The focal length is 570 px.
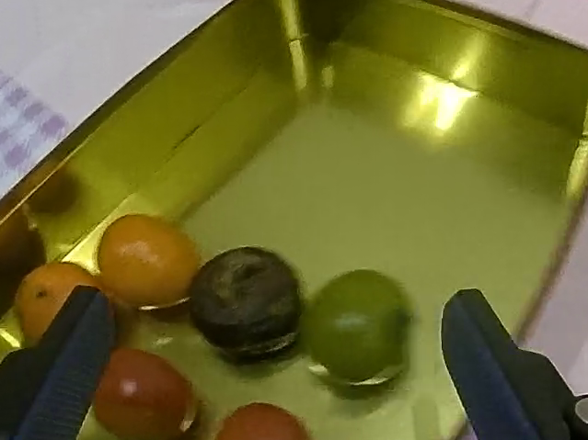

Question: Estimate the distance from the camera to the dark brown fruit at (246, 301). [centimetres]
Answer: around 18.4 cm

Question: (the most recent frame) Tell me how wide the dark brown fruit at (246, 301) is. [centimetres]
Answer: around 4.0 cm

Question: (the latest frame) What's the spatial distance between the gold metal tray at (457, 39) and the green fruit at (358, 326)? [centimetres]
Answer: around 14.2 cm

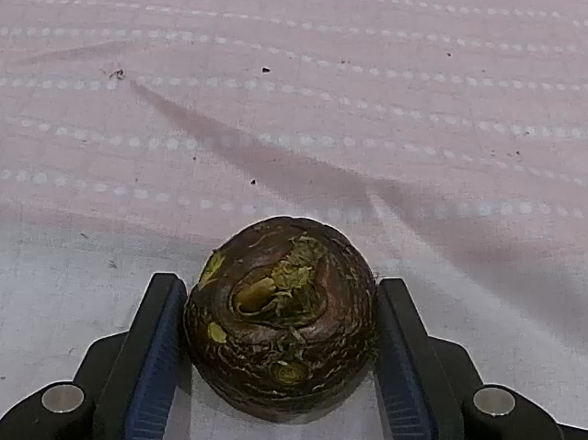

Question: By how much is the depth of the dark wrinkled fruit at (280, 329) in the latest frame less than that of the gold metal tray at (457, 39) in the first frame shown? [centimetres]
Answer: 14.7 cm

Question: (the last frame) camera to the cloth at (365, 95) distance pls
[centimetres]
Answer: around 16.3 cm

